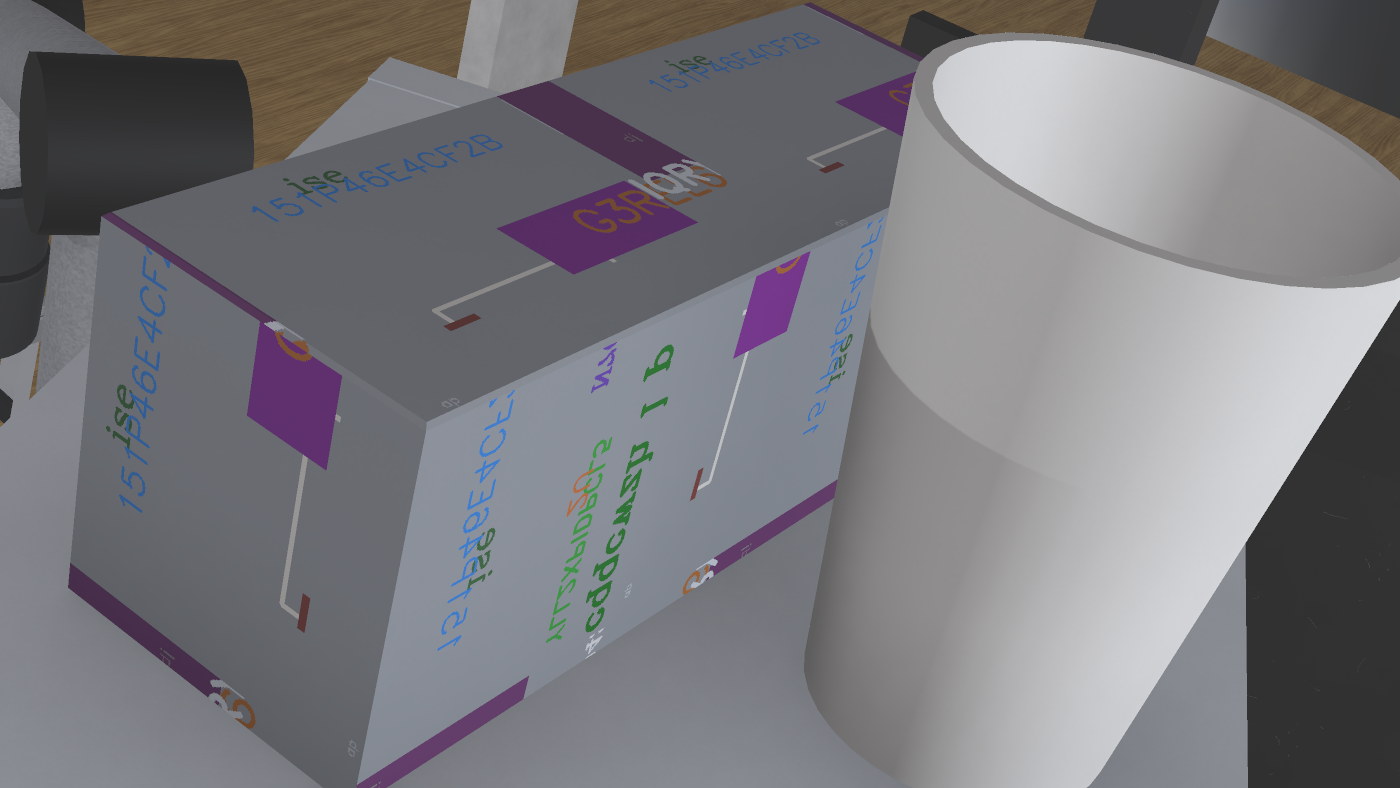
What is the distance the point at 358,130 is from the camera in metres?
0.51

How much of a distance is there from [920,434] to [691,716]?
7.1 cm

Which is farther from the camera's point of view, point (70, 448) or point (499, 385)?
point (70, 448)

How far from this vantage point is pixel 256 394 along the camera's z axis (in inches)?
11.76

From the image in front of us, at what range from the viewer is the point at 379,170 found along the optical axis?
0.34 metres

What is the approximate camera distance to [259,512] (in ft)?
1.01

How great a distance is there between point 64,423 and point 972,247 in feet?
0.60

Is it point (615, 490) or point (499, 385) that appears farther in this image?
point (615, 490)

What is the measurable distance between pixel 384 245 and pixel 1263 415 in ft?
0.45

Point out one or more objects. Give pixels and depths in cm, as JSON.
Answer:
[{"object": "box", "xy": [483, 383], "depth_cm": 29.1}]

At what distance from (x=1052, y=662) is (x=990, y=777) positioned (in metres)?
0.03

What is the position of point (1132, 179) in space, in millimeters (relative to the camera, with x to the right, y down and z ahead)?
(76, -38, 360)

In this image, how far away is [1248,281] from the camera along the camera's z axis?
11.17 inches

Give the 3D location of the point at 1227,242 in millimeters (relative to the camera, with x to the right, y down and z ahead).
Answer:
(92, -26, 356)

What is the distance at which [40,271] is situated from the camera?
101.1 centimetres

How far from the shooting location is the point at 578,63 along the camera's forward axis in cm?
426.5

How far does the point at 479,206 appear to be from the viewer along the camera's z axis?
33.6 cm

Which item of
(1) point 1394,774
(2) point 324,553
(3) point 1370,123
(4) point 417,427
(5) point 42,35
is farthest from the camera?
(3) point 1370,123
